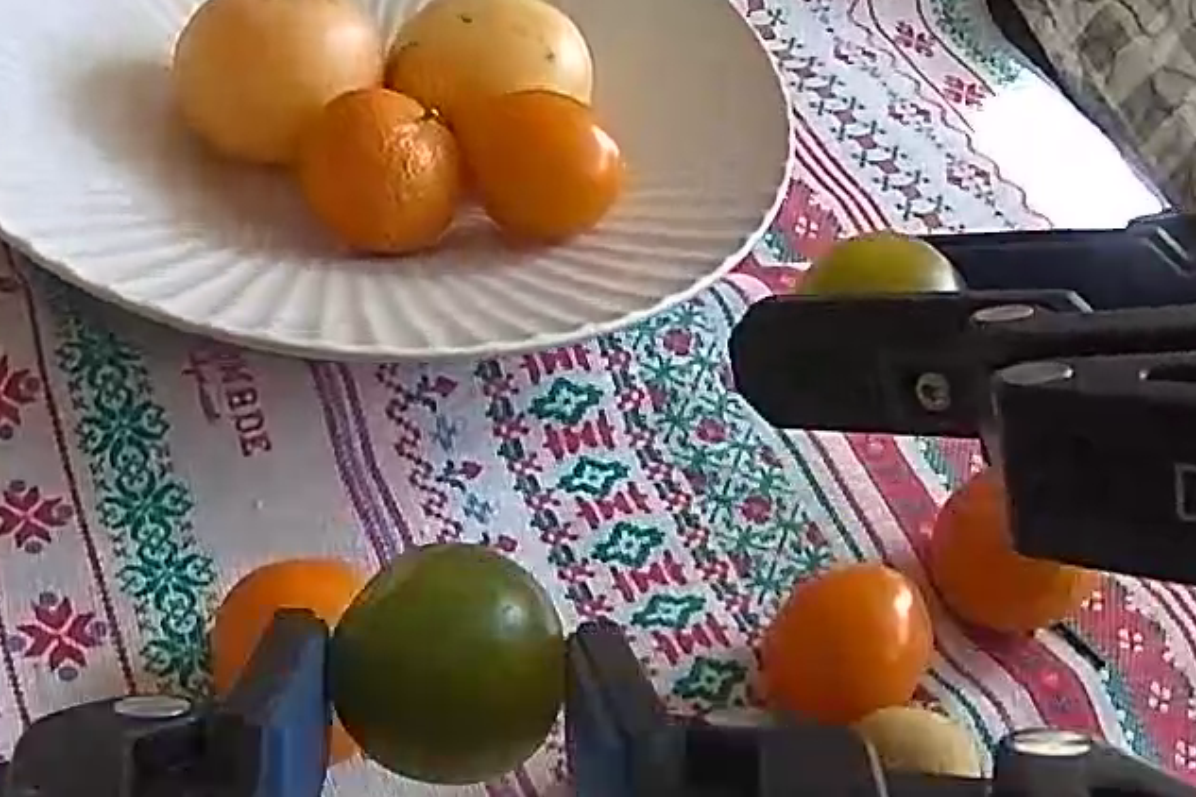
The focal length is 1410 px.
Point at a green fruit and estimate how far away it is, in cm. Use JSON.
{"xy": [448, 656], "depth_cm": 15.1}
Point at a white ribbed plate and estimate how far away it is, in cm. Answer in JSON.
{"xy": [38, 42], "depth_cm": 33.3}
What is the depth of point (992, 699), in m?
0.268
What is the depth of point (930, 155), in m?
0.399
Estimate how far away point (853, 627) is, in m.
0.254
